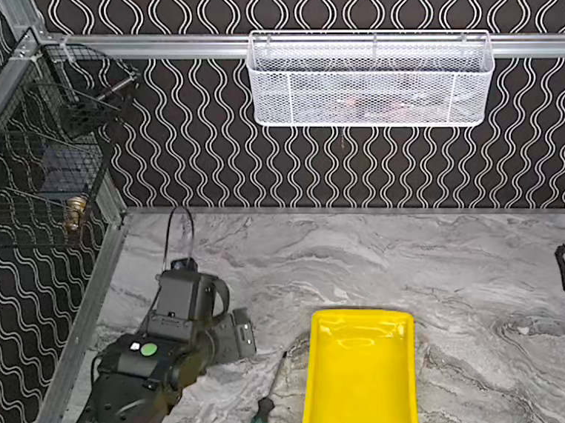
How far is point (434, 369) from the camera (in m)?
0.992
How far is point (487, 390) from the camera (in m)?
0.964
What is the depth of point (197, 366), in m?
0.603
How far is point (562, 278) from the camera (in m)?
0.740
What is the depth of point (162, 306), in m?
0.610
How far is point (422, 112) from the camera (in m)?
0.918
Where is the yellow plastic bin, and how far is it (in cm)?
(362, 367), 98.4 cm
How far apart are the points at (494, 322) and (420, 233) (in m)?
0.264
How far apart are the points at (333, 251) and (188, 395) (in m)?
0.409
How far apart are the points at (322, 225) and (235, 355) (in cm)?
52.5
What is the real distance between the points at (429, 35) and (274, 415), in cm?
70.7
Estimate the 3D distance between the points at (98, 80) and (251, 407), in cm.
66.0
